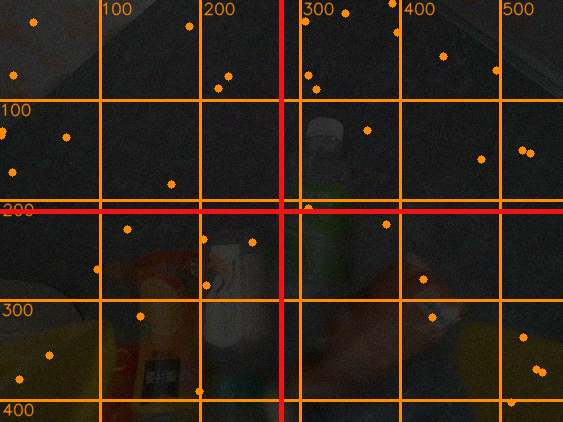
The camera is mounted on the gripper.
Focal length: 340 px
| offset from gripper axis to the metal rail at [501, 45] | 20 cm right, 7 cm up |
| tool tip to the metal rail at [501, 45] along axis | 29 cm |
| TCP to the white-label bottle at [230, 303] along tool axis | 13 cm |
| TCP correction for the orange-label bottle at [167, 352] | 9 cm left, 15 cm down |
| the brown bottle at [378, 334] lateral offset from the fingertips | 6 cm right |
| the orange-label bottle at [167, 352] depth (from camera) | 27 cm |
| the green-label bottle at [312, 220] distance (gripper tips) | 17 cm |
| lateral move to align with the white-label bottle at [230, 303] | 4 cm left |
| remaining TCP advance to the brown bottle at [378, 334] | 10 cm |
